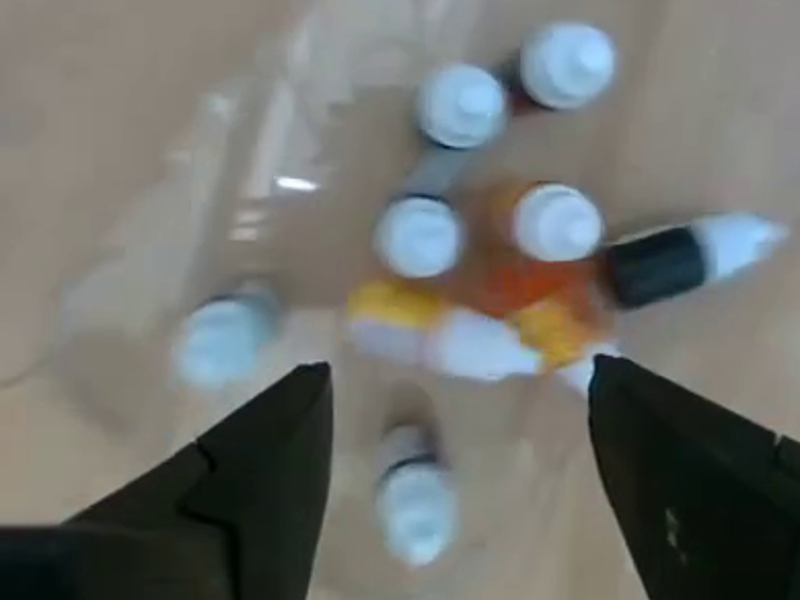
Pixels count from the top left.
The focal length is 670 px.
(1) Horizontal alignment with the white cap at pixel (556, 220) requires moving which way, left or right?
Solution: Right.
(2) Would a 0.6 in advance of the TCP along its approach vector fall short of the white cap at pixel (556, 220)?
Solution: yes
